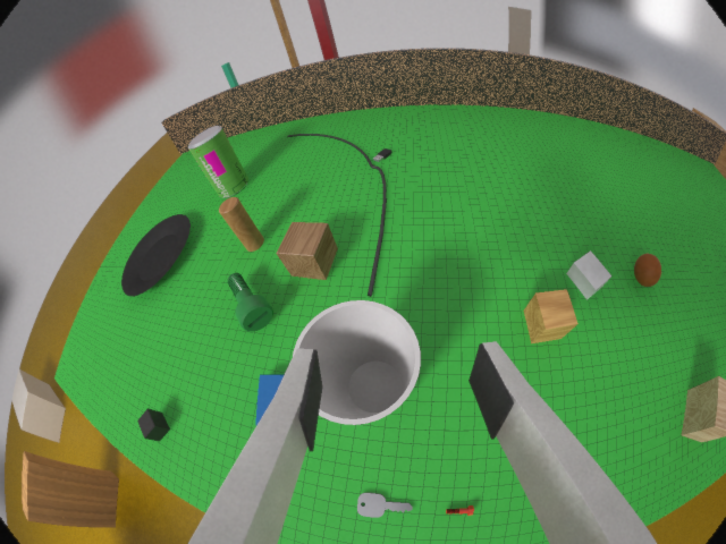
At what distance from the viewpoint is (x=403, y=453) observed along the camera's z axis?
0.607ft

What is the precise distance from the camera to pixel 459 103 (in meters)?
0.503

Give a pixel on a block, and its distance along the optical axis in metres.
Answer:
(549, 316), 0.190 metres

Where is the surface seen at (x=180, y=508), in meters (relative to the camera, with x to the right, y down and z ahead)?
(-0.722, 0.938, 0.609)

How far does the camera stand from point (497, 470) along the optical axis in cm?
15.9

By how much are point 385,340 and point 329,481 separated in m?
0.133

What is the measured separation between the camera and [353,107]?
553mm

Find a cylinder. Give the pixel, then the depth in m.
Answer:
[241,223], 0.305 m

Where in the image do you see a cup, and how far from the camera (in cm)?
[362, 360], 22.7 cm

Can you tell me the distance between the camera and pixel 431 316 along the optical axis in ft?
0.821

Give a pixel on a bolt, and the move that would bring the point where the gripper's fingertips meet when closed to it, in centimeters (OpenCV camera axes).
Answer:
(462,510), offset (6.6, 15.5, 6.6)

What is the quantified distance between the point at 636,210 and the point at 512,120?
30.4 cm

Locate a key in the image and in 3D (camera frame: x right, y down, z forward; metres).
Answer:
[379,504], at (0.013, 0.184, 0.160)

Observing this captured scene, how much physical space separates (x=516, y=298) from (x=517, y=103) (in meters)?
0.505

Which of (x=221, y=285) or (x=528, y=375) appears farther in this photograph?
(x=221, y=285)

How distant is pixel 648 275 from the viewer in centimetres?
18.6

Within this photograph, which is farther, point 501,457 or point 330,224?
point 330,224

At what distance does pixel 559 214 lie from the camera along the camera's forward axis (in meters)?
0.289

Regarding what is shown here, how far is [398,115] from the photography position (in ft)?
1.665

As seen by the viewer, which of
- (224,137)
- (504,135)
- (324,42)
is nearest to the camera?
(224,137)

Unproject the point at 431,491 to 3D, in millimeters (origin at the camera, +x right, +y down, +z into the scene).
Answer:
(54, 174, 162)

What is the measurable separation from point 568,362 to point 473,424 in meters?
0.109
